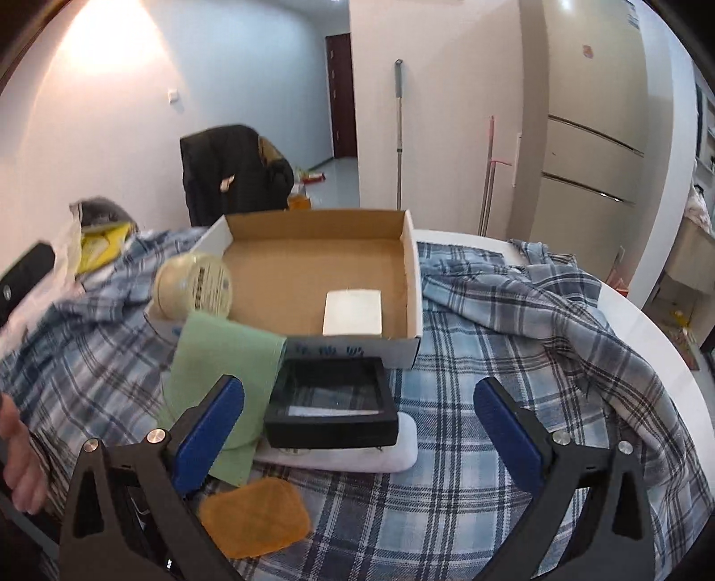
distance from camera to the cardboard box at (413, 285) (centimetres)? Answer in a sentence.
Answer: The z-distance from the camera to the cardboard box at (413, 285) is 21.8 centimetres.
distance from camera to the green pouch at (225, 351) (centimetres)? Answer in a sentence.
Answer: The z-distance from the camera to the green pouch at (225, 351) is 14.6 centimetres.
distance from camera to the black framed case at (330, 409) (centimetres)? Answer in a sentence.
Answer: The z-distance from the camera to the black framed case at (330, 409) is 17.5 centimetres.
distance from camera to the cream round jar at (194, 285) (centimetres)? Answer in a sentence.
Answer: The z-distance from the camera to the cream round jar at (194, 285) is 19.1 centimetres.
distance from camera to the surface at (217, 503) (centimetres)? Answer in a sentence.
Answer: The z-distance from the camera to the surface at (217, 503) is 11.2 centimetres.
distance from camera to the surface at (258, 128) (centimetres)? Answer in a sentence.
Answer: The z-distance from the camera to the surface at (258, 128) is 222.9 centimetres.
